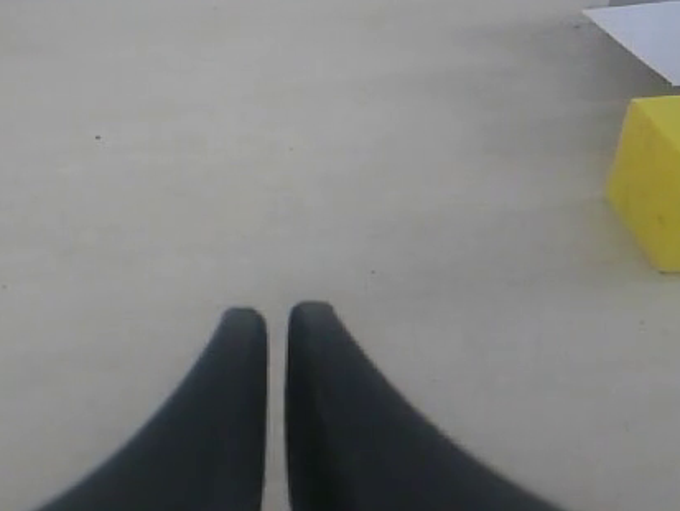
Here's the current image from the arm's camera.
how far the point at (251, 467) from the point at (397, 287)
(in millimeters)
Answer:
I get 303 mm.
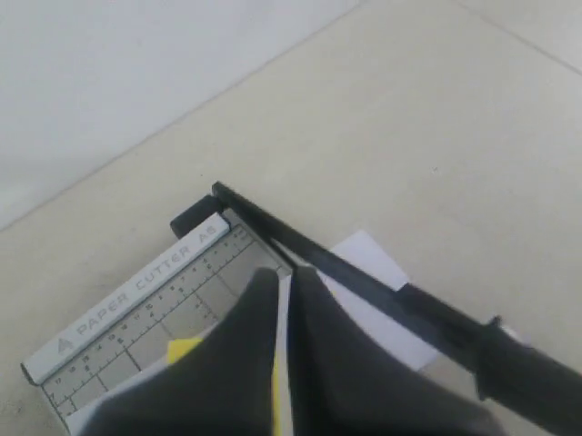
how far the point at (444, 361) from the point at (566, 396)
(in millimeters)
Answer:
I get 148 mm.
